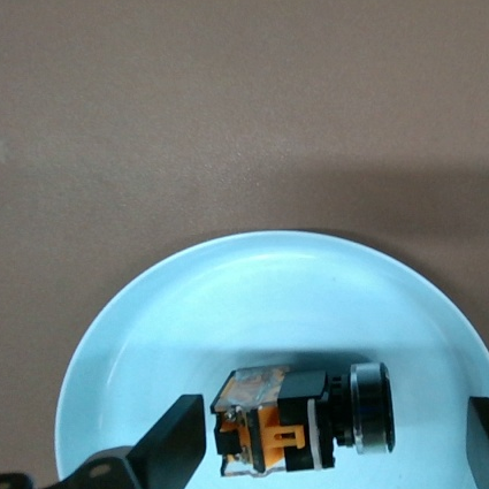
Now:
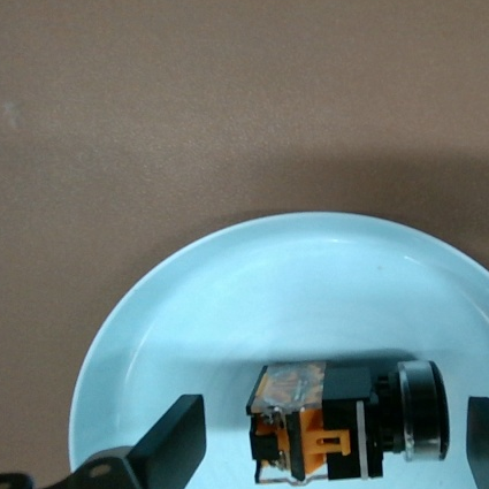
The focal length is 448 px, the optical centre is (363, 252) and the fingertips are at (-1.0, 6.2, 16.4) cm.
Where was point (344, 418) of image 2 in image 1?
[297, 414]
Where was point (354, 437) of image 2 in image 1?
[307, 432]
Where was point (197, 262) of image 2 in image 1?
[167, 279]
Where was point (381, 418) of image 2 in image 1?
[331, 414]
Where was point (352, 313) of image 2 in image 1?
[310, 320]
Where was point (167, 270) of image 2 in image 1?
[140, 287]
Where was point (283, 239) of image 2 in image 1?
[246, 256]
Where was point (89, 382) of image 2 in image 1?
[72, 387]
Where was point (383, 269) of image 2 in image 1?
[338, 280]
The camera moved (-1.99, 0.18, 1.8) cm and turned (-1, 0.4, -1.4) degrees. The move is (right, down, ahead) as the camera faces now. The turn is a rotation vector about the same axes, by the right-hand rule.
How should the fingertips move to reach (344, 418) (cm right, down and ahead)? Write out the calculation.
Match in image 1: (297, 414)
Lens distortion: small
With the camera's turn undone = (297, 414) rotated by (1, -0.4, 1.4) degrees = (290, 404)
Parallax in x = 290 − 344 = -54 px
Pixels from centre = 290 − 363 = -73 px
Depth = (focal length × move right − pixels from centre × move ahead) ÷ parallax = (448 × (-1.99) − (-73) × 1.8) ÷ (-54) = (-891.52 − (-131.4)) ÷ (-54) = -760.12 ÷ (-54) = 14.1 cm
Right of the camera = (x − centre x) × depth ÷ focal length = (344 − 363) × 14.1 ÷ 448 = -0.6 cm
Down from the camera = (y − centre y) × depth ÷ focal length = (418 − 252) × 14.1 ÷ 448 = 5.2 cm
From the fingertips = (right, down, depth) − fingertips = (-0.6, 5.2, 14.1) − (-1.0, 6.2, 16.4) = (0.4, -1.0, -2.3) cm
Would closing now pinch that exact spot? maybe
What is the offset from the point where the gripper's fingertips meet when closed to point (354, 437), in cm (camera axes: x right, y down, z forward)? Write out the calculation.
Match in image 1: (307, 432)
Lens distortion: small
With the camera's turn undone = (307, 432) rotated by (1, -0.4, 1.4) degrees = (300, 422)
Parallax in x = 300 − 354 = -54 px
Pixels from centre = 300 − 363 = -63 px
Depth = (focal length × move right − pixels from centre × move ahead) ÷ parallax = (448 × (-1.99) − (-63) × 1.8) ÷ (-54) = (-891.52 − (-113.4)) ÷ (-54) = -778.12 ÷ (-54) = 14.4 cm
Right of the camera = (x − centre x) × depth ÷ focal length = (354 − 363) × 14.4 ÷ 448 = -0.3 cm
Down from the camera = (y − centre y) × depth ÷ focal length = (437 − 252) × 14.4 ÷ 448 = 5.9 cm
From the fingertips = (right, down, depth) − fingertips = (-0.3, 5.9, 14.4) − (-1.0, 6.2, 16.4) = (0.7, -0.3, -2.0) cm
Would closing now pinch that exact spot? yes
